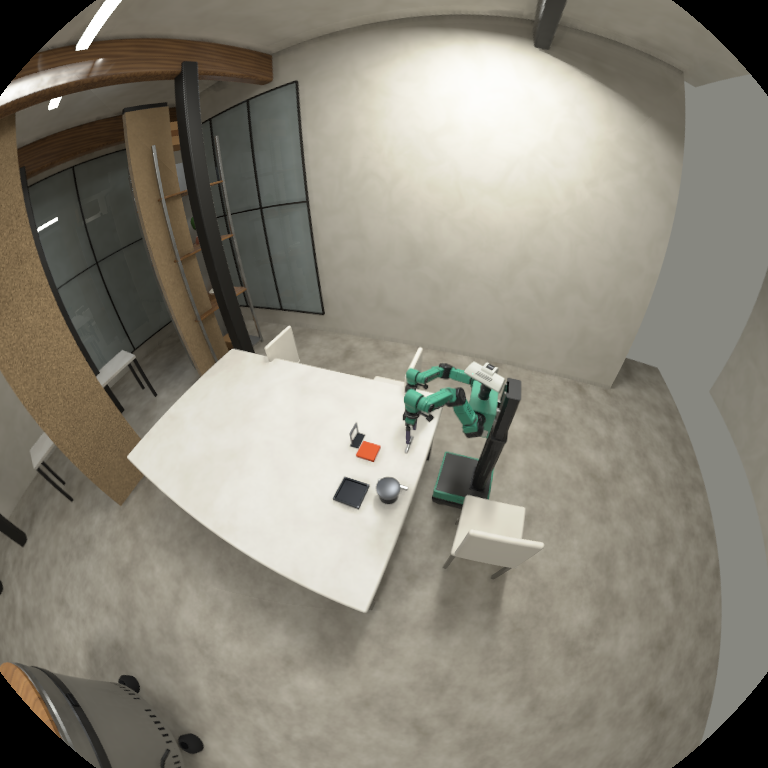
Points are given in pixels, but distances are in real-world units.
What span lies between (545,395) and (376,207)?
2.93 meters

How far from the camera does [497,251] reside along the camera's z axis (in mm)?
2692

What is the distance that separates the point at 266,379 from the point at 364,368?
1.48 metres

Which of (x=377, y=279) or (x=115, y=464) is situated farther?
(x=377, y=279)

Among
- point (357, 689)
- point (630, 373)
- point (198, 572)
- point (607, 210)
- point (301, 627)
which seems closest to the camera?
point (357, 689)

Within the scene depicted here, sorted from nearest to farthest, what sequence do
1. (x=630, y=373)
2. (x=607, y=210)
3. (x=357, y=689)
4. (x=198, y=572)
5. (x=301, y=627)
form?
1. (x=357, y=689)
2. (x=301, y=627)
3. (x=198, y=572)
4. (x=607, y=210)
5. (x=630, y=373)

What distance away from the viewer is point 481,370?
143.7 cm

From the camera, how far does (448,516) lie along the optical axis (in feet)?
6.99

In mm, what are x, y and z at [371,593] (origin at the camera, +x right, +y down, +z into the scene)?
(-59, 994, 1123)

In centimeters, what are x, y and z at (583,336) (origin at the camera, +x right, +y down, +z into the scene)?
(238.6, -56.8, 286.2)

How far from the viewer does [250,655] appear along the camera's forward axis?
4.097ft

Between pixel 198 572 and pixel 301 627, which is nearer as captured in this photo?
pixel 301 627

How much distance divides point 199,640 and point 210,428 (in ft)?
5.74

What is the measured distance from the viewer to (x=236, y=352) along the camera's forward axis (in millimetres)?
2669

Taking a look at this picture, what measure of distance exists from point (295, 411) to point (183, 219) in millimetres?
2643

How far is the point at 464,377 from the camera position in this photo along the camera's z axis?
176.5 cm

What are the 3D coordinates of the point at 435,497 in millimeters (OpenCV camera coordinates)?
(404, 891, 2130)

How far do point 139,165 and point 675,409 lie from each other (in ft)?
23.96

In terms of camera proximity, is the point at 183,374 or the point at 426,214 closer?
the point at 426,214

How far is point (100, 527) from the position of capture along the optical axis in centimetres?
177.5

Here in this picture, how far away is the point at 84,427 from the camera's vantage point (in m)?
1.61

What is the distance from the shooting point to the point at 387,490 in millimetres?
1444

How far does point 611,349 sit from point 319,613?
4039 millimetres
